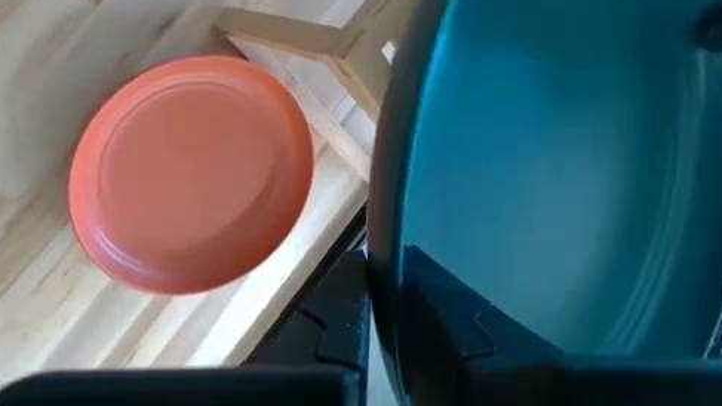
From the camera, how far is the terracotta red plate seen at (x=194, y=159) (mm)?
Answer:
Maybe 385 mm.
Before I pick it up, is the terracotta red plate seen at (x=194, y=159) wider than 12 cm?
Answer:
yes
